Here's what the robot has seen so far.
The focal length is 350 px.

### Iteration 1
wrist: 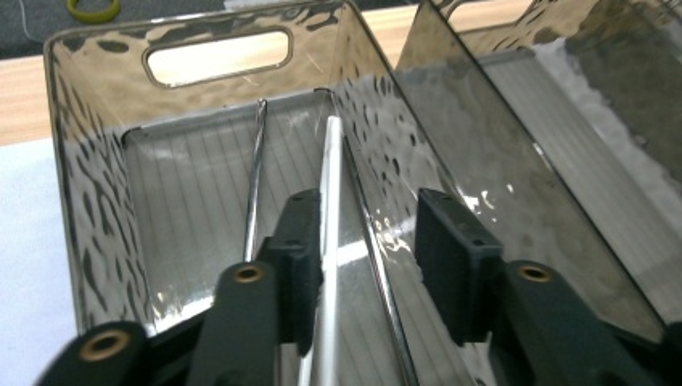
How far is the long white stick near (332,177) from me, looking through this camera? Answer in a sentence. Measured from the camera, the long white stick near (332,177) is 22.7 centimeters away.
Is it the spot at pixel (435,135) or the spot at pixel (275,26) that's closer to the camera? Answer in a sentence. Of the spot at pixel (435,135) and the spot at pixel (275,26), the camera is closer to the spot at pixel (275,26).

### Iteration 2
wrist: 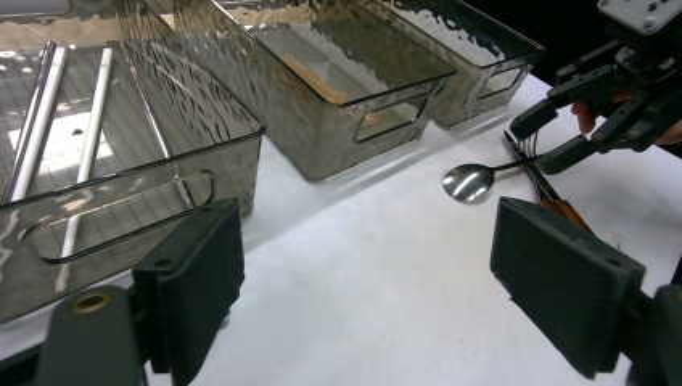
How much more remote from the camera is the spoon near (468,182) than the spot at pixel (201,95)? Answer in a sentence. Behind the spot at pixel (201,95), at a greater camera distance, sits the spoon near (468,182), by 7.7 centimeters.
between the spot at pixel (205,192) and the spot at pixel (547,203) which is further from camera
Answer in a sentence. When the spot at pixel (205,192) and the spot at pixel (547,203) are compared by camera distance, the farther is the spot at pixel (547,203).
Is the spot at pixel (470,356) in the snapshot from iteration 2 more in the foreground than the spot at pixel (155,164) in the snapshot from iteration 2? No
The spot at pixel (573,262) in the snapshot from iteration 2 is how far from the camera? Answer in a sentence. The depth of the spot at pixel (573,262) in the snapshot from iteration 2 is 7.2 centimeters.
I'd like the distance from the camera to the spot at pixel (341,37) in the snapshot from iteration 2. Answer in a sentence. The camera sees the spot at pixel (341,37) in the snapshot from iteration 2 at a depth of 40.5 centimeters.
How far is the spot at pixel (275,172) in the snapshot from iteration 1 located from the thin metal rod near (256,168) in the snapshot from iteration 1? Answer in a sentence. The actual distance between the spot at pixel (275,172) in the snapshot from iteration 1 and the thin metal rod near (256,168) in the snapshot from iteration 1 is close to 1.3 centimeters.
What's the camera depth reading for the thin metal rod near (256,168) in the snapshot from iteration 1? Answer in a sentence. The z-distance from the camera to the thin metal rod near (256,168) in the snapshot from iteration 1 is 22.4 centimeters.
